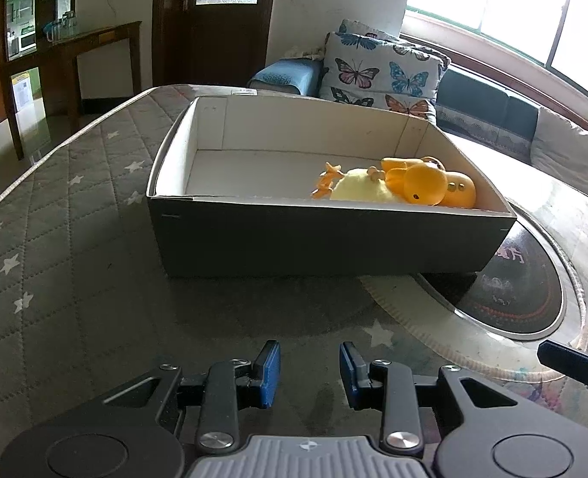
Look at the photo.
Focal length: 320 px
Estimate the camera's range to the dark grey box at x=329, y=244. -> I'd estimate 21.1 cm.
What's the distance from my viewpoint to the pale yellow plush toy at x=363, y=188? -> Looks like 23.6 cm.
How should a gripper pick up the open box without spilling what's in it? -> Grip a side wall firmly but gently, and keep the box level as it's lifted.
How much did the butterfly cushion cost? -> I can't tell from a photo.
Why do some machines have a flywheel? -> A flywheel stores rotational energy, which helps keep the machine's speed steady.
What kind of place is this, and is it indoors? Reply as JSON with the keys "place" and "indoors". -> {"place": "a room with a table and cushioned seating", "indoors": true}
